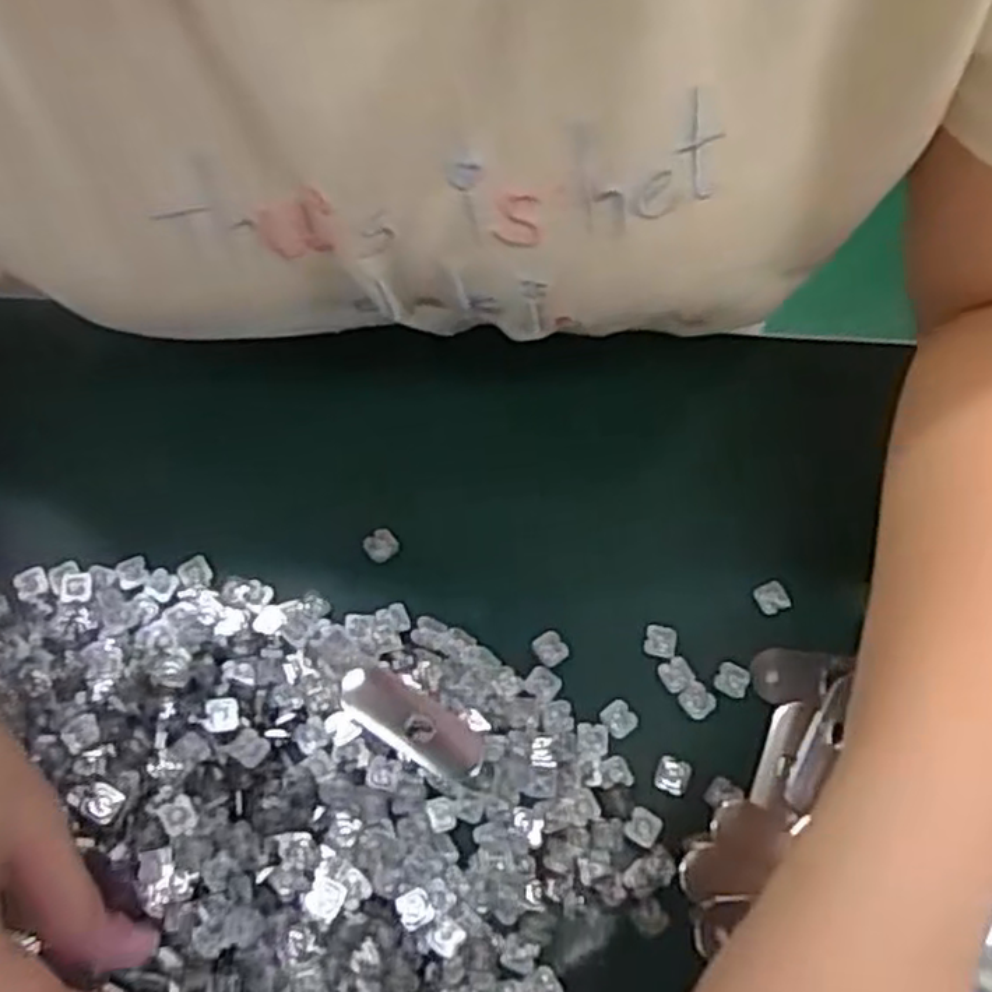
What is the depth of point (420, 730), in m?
0.309
